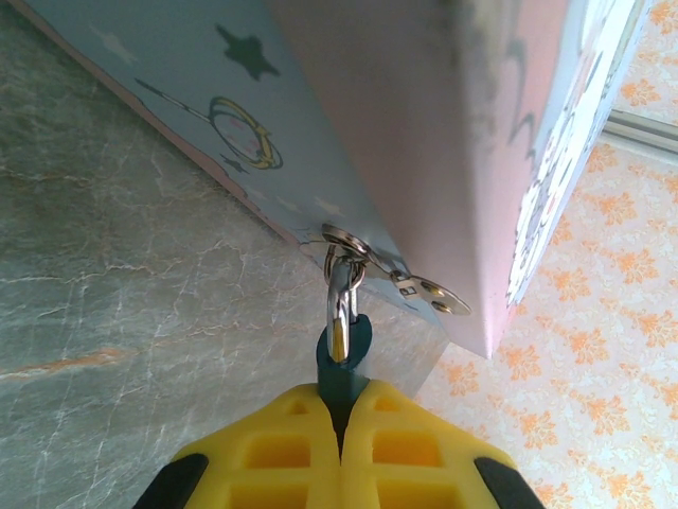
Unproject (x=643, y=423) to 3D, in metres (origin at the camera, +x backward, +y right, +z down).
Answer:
(-0.562, 0.422, 0.229)

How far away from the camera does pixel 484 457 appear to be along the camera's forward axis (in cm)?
6.3

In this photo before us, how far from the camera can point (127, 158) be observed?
0.105 metres

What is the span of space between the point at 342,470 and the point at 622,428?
67.6 centimetres

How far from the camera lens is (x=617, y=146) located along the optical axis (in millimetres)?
679

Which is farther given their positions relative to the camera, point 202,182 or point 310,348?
point 310,348

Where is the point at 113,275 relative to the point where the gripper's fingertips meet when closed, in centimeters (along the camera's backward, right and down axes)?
(-2.4, -6.4, -2.9)

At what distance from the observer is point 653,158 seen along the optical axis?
65.4 centimetres

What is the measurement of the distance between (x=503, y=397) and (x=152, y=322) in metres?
0.619

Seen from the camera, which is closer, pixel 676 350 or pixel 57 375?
pixel 57 375

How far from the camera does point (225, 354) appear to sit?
180 mm

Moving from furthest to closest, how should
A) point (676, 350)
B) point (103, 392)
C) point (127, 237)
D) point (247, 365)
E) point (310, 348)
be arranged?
point (676, 350) > point (310, 348) > point (247, 365) > point (103, 392) > point (127, 237)

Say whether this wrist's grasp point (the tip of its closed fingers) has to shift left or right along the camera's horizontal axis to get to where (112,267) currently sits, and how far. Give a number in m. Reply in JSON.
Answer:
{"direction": "left", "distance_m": 0.063}

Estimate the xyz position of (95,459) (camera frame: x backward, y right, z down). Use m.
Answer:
(-0.149, -0.086, 0.074)

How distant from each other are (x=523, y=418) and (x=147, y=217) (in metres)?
0.649

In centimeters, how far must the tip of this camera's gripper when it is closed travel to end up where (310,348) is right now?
15.3

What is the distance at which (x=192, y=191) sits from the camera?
0.125 meters

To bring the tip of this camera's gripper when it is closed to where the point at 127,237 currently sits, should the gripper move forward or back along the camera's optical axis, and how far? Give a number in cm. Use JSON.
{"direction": "forward", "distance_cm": 2.2}

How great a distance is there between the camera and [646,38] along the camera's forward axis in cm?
53.2

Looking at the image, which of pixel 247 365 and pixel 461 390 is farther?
pixel 461 390

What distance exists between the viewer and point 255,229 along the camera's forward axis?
0.512 feet

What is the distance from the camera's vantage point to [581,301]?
633 millimetres

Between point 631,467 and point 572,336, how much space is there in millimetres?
180

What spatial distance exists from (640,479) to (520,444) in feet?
0.476

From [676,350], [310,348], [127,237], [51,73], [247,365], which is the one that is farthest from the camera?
[676,350]

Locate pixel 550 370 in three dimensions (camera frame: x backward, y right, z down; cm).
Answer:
(-62.0, 32.5, 17.2)

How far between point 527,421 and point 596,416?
0.304 ft
